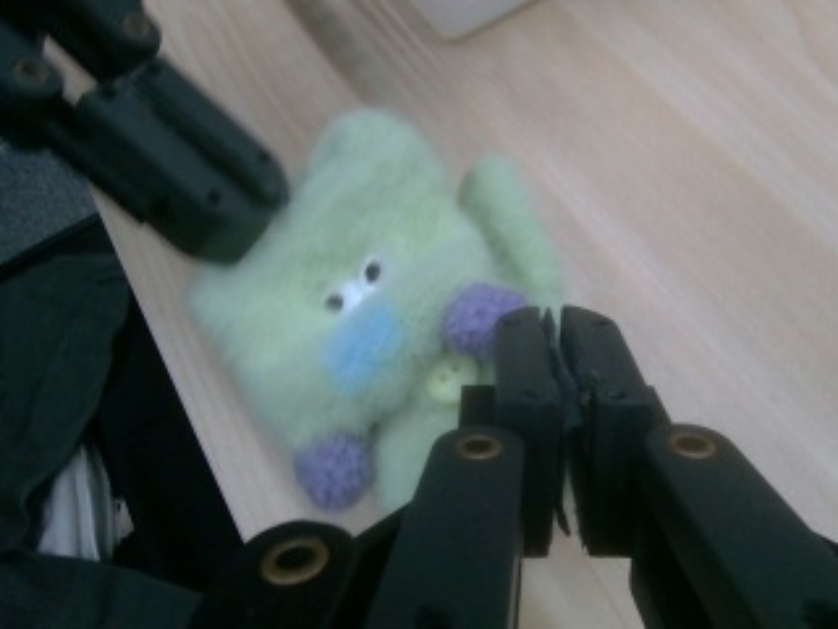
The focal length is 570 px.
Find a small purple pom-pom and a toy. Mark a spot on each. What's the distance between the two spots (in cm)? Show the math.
Small purple pom-pom: at (333, 465), depth ≈ 13.9 cm
Toy: at (349, 315), depth ≈ 14.0 cm
Difference across the image ≈ 3.7 cm
Depth difference = 14.0 − 13.9 = 0.1 cm
Straight-line distance = √(difference across the image² + depth difference²) = √(3.7² + 0.1²) = 3.7 cm
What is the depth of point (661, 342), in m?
0.166
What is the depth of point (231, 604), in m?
0.050
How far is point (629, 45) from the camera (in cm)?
21.3
